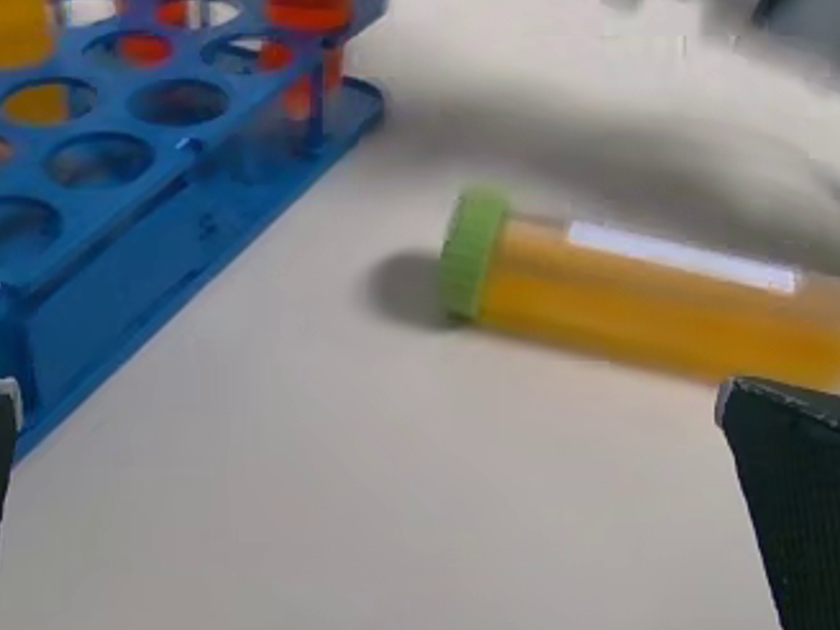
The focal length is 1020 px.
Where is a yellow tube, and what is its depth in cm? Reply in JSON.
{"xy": [638, 298], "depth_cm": 25.8}
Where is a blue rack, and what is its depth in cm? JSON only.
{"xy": [47, 247], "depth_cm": 24.2}
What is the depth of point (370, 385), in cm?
25.8
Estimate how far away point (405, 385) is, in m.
0.258
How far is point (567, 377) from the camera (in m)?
0.259
